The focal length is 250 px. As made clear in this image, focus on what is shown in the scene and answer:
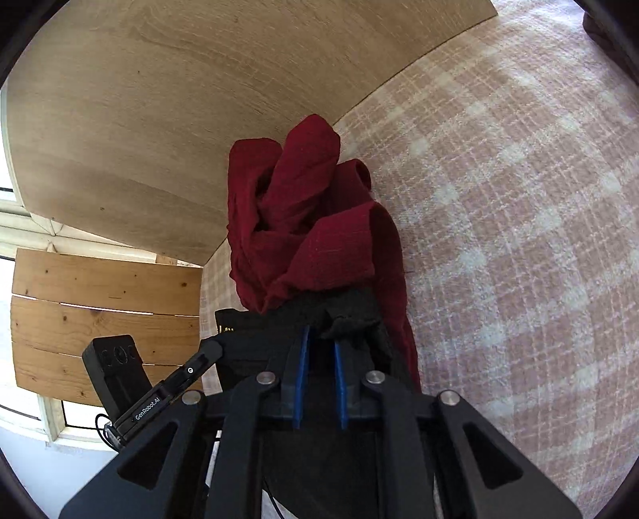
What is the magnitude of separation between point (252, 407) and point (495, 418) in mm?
117

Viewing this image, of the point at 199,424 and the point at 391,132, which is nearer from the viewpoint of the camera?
the point at 199,424

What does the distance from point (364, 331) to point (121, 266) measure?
17.11 inches

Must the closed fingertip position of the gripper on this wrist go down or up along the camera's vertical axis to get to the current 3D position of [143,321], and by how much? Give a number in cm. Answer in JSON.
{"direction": "down", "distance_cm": 5.7}

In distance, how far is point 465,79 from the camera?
0.355 ft

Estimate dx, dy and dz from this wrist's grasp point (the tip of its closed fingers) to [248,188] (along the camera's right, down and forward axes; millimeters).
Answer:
(-45, -84, 9)

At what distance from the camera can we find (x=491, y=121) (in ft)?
0.326

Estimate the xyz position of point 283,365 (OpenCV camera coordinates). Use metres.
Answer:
(-0.014, 0.037, 0.087)

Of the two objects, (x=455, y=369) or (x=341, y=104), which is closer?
(x=455, y=369)

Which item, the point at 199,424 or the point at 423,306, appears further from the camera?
the point at 423,306

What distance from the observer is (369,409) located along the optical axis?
66 mm

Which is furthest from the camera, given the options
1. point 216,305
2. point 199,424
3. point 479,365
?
point 216,305

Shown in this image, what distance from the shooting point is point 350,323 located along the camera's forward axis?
10.4cm

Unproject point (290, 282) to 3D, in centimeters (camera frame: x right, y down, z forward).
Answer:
(-1.5, 0.7, 11.9)

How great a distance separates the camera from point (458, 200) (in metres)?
0.118

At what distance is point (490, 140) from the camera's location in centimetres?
10.1

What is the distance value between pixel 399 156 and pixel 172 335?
424 millimetres

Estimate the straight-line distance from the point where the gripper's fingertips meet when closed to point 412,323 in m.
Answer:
0.051

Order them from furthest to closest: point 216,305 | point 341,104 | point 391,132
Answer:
point 216,305
point 341,104
point 391,132

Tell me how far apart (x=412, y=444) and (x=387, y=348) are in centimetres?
6.0

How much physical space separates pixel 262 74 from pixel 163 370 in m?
0.444

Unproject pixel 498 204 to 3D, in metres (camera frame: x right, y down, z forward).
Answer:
(0.091, -0.032, 0.100)

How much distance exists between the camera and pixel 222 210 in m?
0.293

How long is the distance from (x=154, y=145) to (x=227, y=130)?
0.081 meters

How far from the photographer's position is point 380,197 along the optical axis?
0.158 metres

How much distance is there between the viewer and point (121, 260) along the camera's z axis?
1.139 feet

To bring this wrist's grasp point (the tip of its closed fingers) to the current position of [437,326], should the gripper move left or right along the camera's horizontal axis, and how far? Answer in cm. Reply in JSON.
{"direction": "right", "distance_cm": 6.2}
